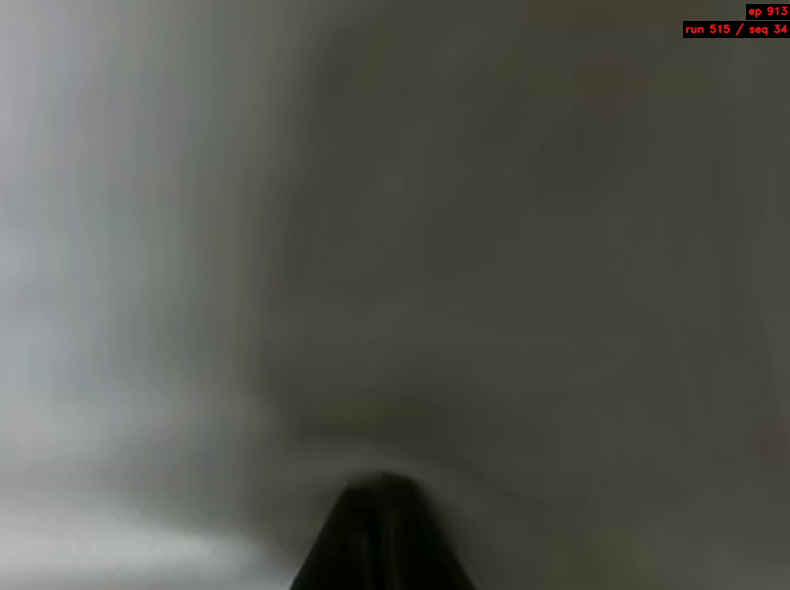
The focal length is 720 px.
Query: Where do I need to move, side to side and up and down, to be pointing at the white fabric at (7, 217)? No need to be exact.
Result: To line the gripper up with the white fabric at (7, 217), it should move 54 millimetres left and 36 millimetres up.
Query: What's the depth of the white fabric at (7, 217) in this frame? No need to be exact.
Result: The depth of the white fabric at (7, 217) is 105 millimetres.
